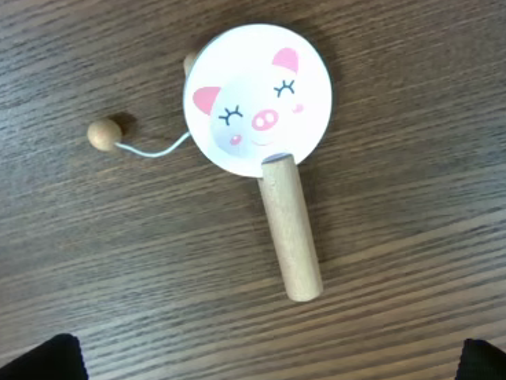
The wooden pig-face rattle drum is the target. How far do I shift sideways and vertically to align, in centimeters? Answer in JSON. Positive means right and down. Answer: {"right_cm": 0, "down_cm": -4}
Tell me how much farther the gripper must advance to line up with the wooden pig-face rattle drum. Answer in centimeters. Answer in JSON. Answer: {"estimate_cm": 8}
